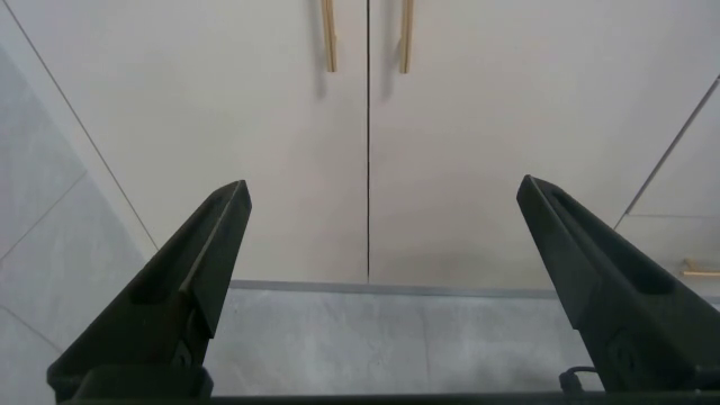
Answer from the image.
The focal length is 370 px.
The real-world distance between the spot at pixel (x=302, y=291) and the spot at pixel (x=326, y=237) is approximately 251mm.
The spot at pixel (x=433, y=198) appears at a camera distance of 564mm.
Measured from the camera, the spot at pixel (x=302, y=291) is 828mm away.
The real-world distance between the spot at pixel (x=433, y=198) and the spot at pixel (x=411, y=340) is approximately 334mm.
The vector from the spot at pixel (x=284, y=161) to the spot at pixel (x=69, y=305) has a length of 370mm.
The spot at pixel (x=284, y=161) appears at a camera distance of 524mm.
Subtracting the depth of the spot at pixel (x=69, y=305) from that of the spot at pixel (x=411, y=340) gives 221mm.
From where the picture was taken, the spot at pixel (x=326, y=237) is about 631mm away.
